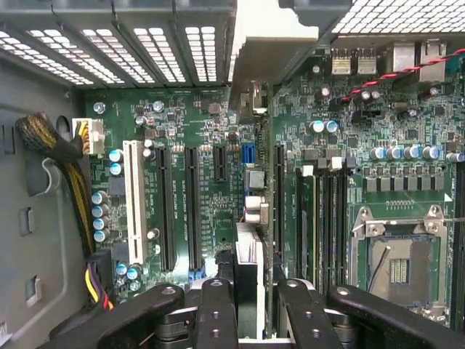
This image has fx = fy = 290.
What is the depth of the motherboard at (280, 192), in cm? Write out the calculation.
True span ≈ 27.4 cm
Opposite edges: (91, 188), (455, 197)
Span in pixels = √((455 - 91)² + (197 - 188)²) = 364 px
Depth = focal length · true span / span in pixels = 290 · 27.4 / 364 = 21.8 cm
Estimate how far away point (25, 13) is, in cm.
9.7
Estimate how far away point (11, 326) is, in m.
0.137
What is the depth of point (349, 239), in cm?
21.7
